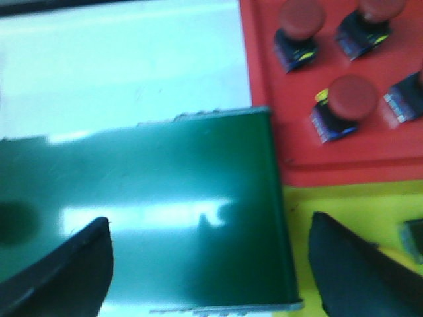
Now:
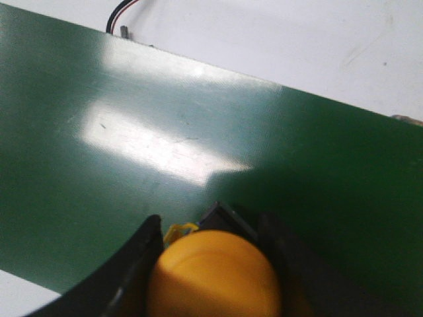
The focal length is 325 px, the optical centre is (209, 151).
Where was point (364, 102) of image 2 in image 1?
[157, 117]
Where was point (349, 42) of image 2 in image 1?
[135, 83]
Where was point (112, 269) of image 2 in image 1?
on the gripper
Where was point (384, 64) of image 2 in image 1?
[161, 88]
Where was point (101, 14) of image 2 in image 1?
out of view
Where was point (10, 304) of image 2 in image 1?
out of view
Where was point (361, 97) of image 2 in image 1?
[155, 114]
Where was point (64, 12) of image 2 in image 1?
out of view
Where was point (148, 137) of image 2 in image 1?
out of view
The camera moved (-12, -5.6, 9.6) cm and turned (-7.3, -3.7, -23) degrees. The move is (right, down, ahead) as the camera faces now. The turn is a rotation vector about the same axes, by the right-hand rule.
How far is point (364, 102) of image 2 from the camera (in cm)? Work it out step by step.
Same point in image 1: (157, 117)
Lens distortion: small
With the camera's turn undone = (157, 117) rotated by (7.3, 3.7, 23) degrees = (203, 62)
Parallax in x = 203 - 364 = -161 px
Pixels from centre = 203 - 209 = -6 px
Depth = (focal length * move right - pixels from centre * move ahead) / parallax = (325 * (-12) - (-6) * 9.6) / (-161) = (-3900 - (-57.6)) / (-161) = -3842.4 / (-161) = 23.9 cm
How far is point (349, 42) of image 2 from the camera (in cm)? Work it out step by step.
Same point in image 1: (135, 83)
Lens distortion: small
With the camera's turn undone = (135, 83) rotated by (7.3, 3.7, 23) degrees = (195, 20)
Parallax in x = 195 - 349 = -154 px
Pixels from centre = 195 - 209 = -14 px
Depth = (focal length * move right - pixels from centre * move ahead) / parallax = (325 * (-12) - (-14) * 9.6) / (-154) = (-3900 - (-134.4)) / (-154) = -3765.6 / (-154) = 24.5 cm
